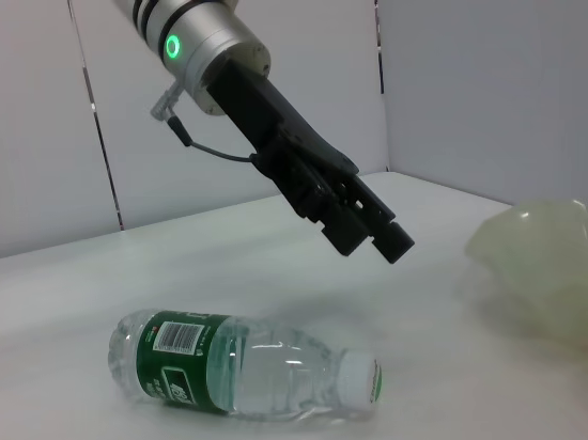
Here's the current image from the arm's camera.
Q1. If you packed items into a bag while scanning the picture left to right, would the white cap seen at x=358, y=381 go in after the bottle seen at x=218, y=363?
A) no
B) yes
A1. B

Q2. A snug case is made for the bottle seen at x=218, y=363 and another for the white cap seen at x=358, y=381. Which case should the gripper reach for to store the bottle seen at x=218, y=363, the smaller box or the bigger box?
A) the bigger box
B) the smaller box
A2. A

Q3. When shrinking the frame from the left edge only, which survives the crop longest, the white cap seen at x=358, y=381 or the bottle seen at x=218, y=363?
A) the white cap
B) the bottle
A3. A

